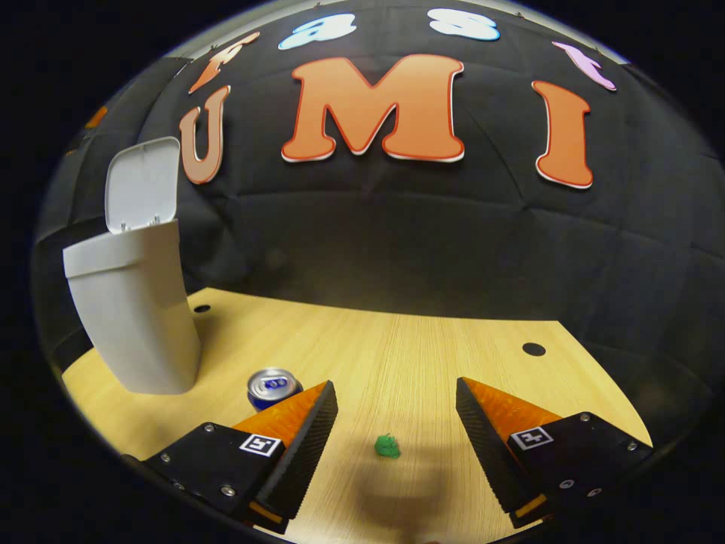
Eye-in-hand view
3D dist pixel (203, 217) to pixel (402, 108) (centimetres)	59
3D dist pixel (527, 195) to pixel (312, 405) (centimetres)	49
3D dist pixel (501, 405) to pixel (505, 365) (centimetres)	32
pixel (505, 365) depth from viewpoint (centimetres)	33
